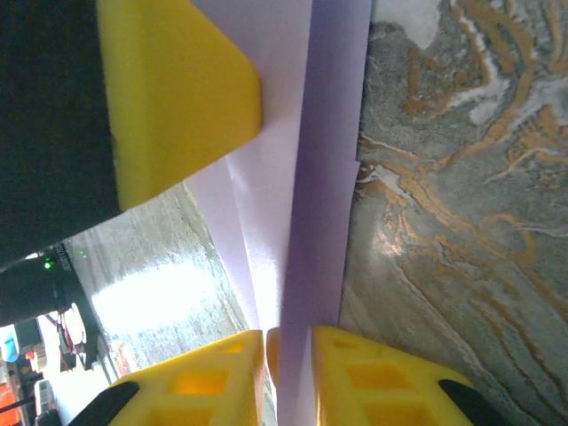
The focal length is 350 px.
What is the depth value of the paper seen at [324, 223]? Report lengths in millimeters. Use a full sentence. Looking through the camera, the paper seen at [324, 223] is about 87 mm away.
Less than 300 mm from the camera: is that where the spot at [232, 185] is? yes
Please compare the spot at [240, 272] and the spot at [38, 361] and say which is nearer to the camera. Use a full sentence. Between the spot at [240, 272] and the spot at [38, 361], the one that comes first in depth is the spot at [240, 272].
